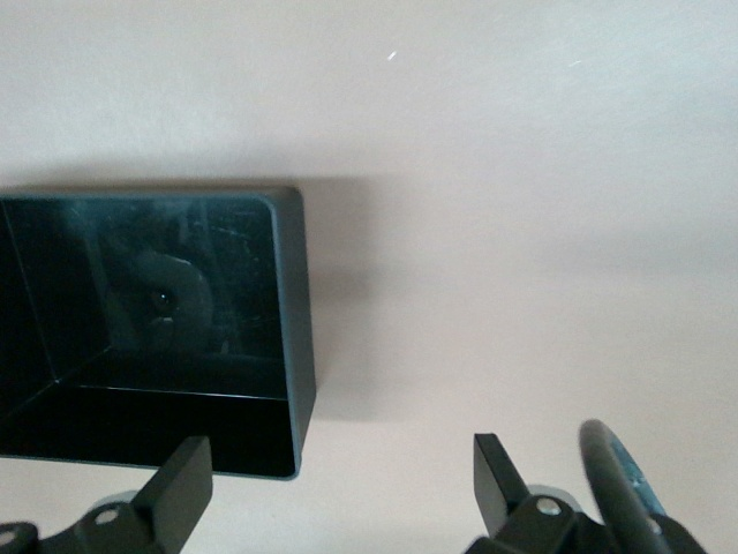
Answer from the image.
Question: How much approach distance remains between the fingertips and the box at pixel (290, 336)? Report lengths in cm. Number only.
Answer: 16.6

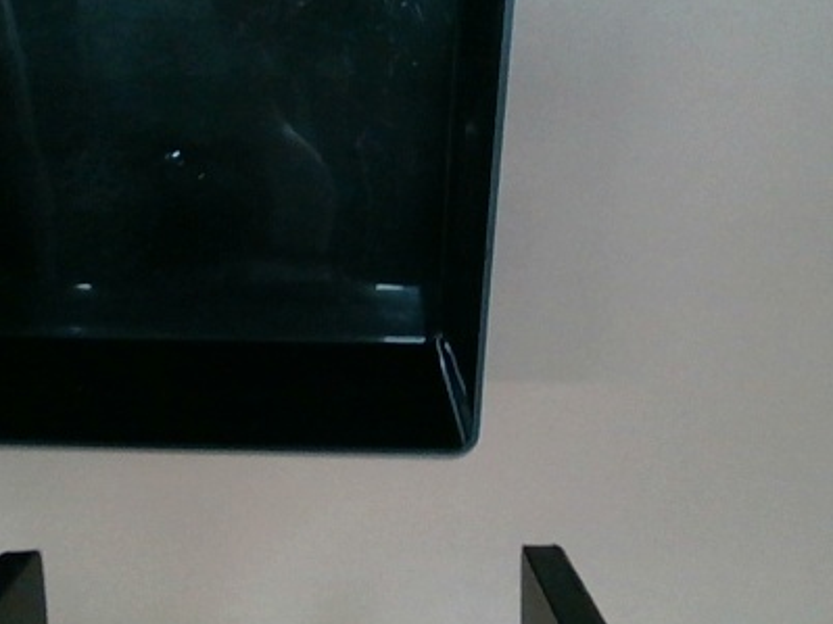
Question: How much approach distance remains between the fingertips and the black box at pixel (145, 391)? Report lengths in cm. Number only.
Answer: 27.7

